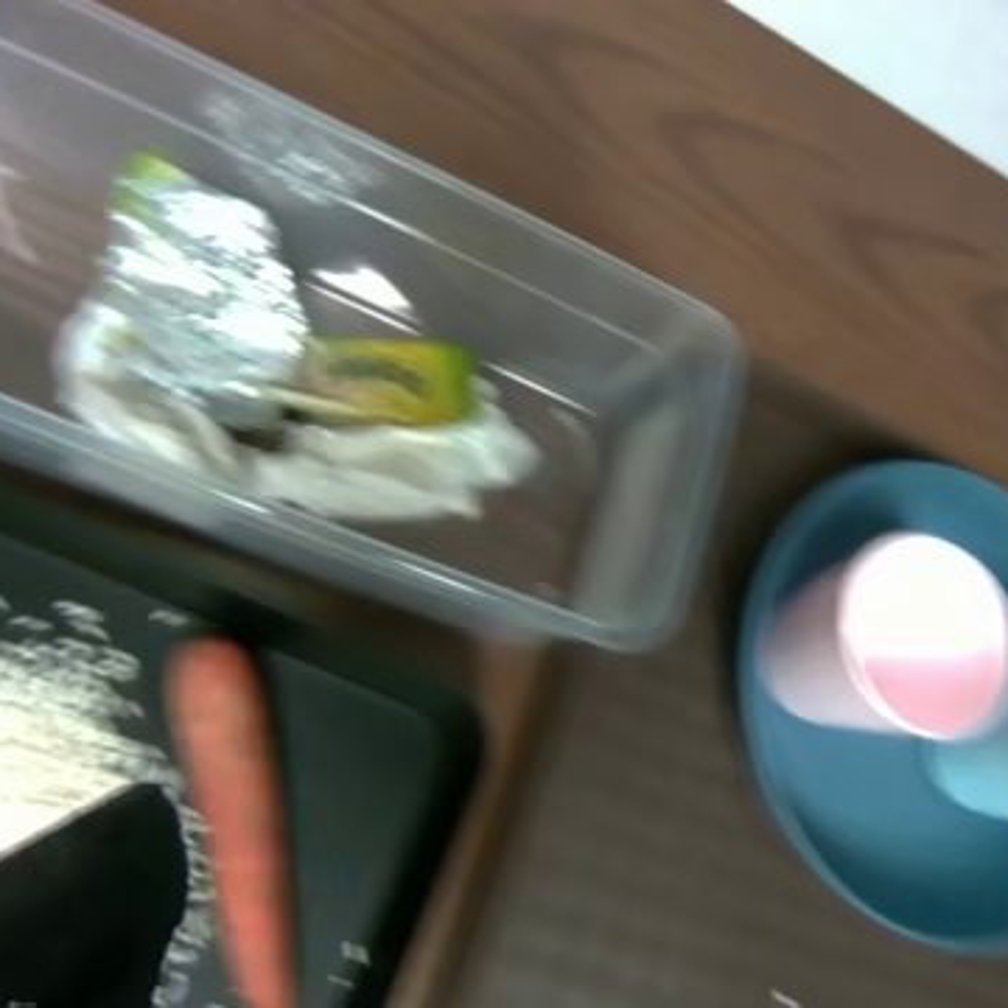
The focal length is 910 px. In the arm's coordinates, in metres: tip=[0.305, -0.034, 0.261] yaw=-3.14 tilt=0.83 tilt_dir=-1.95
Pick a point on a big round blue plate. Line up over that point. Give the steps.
Big round blue plate: at (928, 863)
Going straight down, the gripper lands at: (320, 795)
Error right in the image: about 0.261 m
Error up in the image: about -0.027 m
Image right, in the arm's axes = (cos(yaw), sin(yaw)) = (cos(-3.14), sin(-3.14)) = (-1.000, -0.002)
Image up, in the arm's axes = (-sin(yaw), cos(yaw)) = (0.002, -1.000)
Move = error right * image right + error up * image up = 0.261 * (-1.000, -0.002) + (-0.027) * (0.002, -1.000) = (-0.261, 0.026) m
Goal = tip + move = (0.305, -0.034) + (-0.261, 0.026) = (0.044, -0.008) m
Distance to move = sqrt((-0.261)^2 + 0.026^2) = 0.262 m
Lined up before moving (within 0.02 m)? 0.262 >= 0.02, so no
